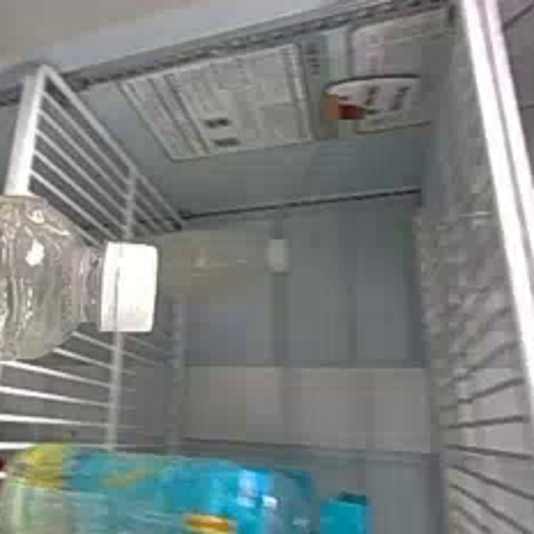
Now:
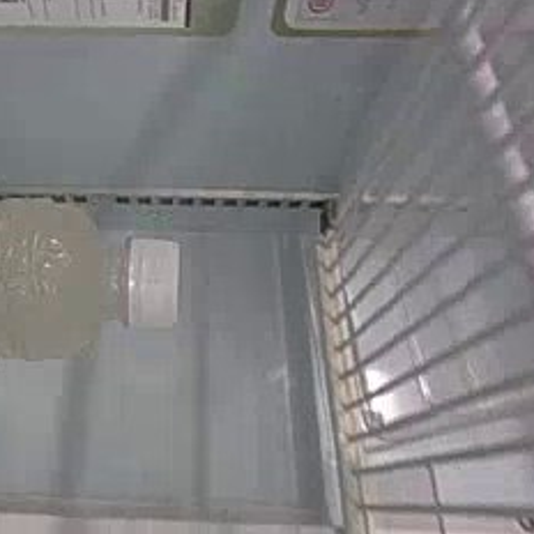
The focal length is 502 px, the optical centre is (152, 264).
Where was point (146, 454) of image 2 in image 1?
[321, 338]
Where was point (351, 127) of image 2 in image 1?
[415, 157]
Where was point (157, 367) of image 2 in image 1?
[324, 294]
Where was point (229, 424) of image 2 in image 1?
[367, 321]
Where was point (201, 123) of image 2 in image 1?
[330, 168]
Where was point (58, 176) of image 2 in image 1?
[257, 199]
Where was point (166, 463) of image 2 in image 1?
[333, 342]
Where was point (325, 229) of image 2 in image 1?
[418, 206]
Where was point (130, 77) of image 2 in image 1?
[290, 158]
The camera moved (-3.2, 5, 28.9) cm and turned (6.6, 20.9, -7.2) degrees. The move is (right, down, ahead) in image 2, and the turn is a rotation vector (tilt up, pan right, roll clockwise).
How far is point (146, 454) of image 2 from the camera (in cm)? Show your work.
In image 1: (321, 338)
Lens distortion: small
Corrected for the turn = (321, 338) rotated by (-6.6, -20.9, 7.2) degrees = (120, 403)
Shift in y = 403 − 454 = -51 px
Pixels from centre = 403 − 264 = 139 px
Depth = (focal length × move down − pixels from centre × move ahead) ÷ shift = (502 × 5 − 139 × 28.9) ÷ (-51) = (2510 − 4017.1) ÷ (-51) = -1507.1 ÷ (-51) = 29.6 cm
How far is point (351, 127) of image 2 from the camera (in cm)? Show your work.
In image 1: (415, 157)
Lens distortion: small
Corrected for the turn = (415, 157) rotated by (-6.6, -20.9, 7.2) degrees = (216, 244)
Shift in x = 216 − 351 = -135 px
Pixels from centre = 216 − 152 = 64 px
Depth = (focal length × move right − pixels from centre × move ahead) ÷ shift = (502 × (-3.2) − 64 × 28.9) ÷ (-135) = (-1606.4 − 1849.6) ÷ (-135) = -3456 ÷ (-135) = 25.6 cm
